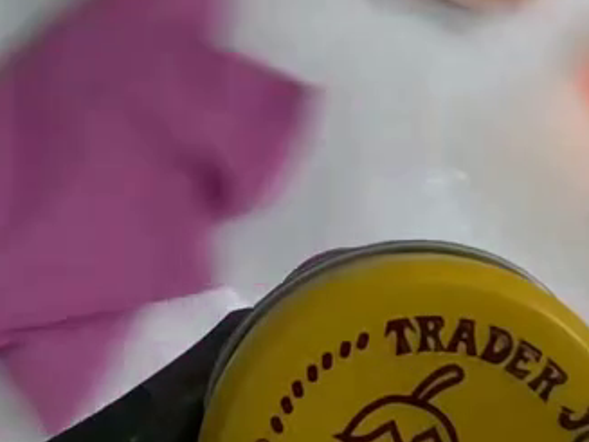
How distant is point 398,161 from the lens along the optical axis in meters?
0.335

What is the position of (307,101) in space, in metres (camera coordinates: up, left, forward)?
(0.066, -0.008, 0.326)

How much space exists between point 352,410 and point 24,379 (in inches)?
11.51

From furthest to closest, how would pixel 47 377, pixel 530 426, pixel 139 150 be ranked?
pixel 47 377
pixel 139 150
pixel 530 426

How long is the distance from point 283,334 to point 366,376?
0.40 inches

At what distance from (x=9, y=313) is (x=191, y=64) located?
14.5 cm

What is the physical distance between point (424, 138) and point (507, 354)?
0.286 m

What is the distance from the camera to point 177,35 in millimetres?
289

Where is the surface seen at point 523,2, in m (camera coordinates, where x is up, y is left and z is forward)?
(0.128, -0.135, 0.336)

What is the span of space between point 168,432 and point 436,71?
308mm

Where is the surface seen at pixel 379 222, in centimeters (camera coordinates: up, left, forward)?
(-0.1, -4.9, 33.5)

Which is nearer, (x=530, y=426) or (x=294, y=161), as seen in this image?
(x=530, y=426)

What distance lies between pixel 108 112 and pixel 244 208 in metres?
0.083

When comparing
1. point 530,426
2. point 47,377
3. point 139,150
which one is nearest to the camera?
point 530,426

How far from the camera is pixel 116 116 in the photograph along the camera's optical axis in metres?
0.284

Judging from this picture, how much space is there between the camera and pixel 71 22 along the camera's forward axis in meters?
0.296

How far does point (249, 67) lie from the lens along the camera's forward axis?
0.320m

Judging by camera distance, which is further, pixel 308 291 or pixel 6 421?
pixel 6 421

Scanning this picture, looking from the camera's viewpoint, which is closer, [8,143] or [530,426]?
[530,426]

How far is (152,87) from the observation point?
28.6cm

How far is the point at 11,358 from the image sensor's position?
0.976 ft

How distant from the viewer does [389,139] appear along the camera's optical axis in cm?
33.4

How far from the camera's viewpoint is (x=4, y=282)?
0.276 metres
